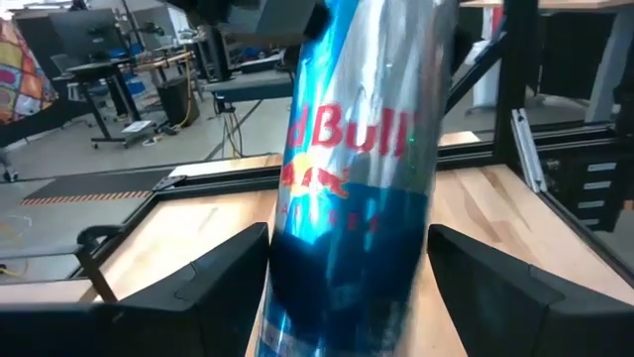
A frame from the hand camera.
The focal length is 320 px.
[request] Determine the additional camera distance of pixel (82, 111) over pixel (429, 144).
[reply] 493.8cm
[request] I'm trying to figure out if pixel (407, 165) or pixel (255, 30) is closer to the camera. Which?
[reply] pixel (407, 165)
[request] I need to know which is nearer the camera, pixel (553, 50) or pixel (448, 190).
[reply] pixel (448, 190)
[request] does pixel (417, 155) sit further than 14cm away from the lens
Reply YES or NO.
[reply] NO
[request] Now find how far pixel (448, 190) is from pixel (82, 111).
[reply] 609.4cm
